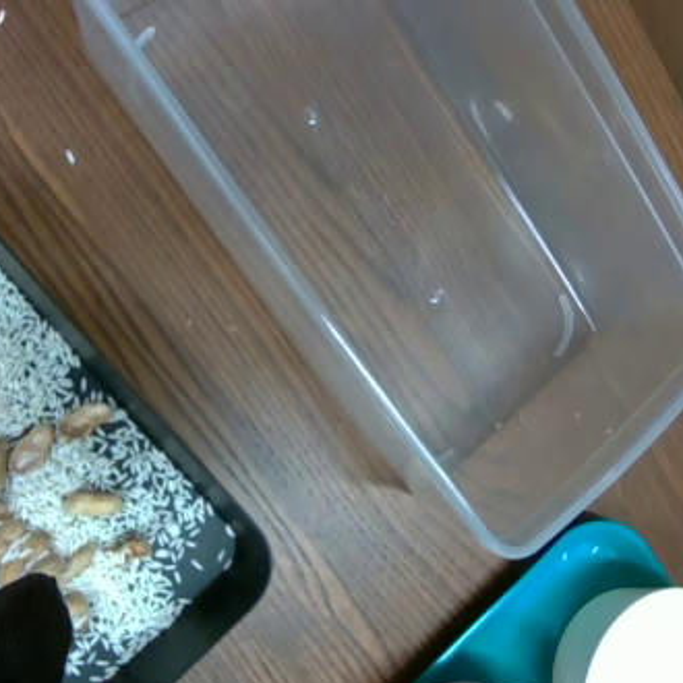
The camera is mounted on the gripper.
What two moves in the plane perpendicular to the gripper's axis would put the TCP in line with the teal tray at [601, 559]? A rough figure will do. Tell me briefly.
You'd move 13 centimetres to the right and 22 centimetres down.
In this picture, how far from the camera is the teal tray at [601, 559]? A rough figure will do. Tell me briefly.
It's 42 centimetres away.
